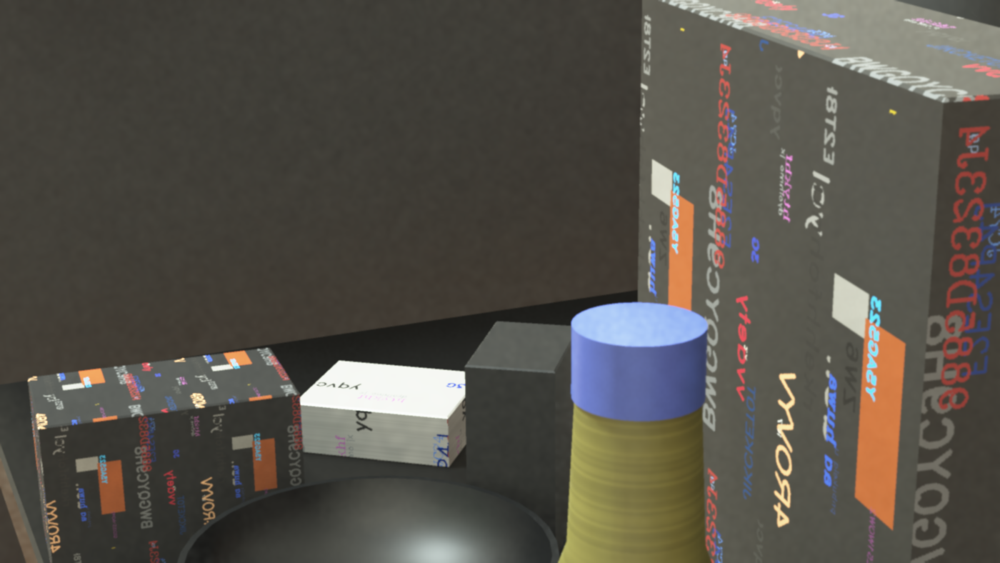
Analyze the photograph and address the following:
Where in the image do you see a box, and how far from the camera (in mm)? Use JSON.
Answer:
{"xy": [522, 418], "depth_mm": 728}

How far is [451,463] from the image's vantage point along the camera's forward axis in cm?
85.6

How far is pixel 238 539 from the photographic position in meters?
0.71

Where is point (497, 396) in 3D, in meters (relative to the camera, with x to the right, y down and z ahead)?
(-0.001, 0.052, 0.728)

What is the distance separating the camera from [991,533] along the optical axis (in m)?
0.36

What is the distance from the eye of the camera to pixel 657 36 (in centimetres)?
48.6

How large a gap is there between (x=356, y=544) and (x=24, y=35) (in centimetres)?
46.4

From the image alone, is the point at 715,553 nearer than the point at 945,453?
No

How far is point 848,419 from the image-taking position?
38.4 centimetres

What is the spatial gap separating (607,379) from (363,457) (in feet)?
1.73

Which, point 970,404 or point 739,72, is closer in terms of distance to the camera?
point 970,404

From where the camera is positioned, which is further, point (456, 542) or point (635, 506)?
point (456, 542)

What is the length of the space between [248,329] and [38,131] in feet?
0.66

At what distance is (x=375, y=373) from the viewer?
90.4 cm

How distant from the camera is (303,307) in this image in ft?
3.78

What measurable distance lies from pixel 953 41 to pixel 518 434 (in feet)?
1.22

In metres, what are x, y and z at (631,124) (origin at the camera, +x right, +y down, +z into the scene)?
(0.099, -0.118, 1.219)

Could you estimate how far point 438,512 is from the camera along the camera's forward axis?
738 mm
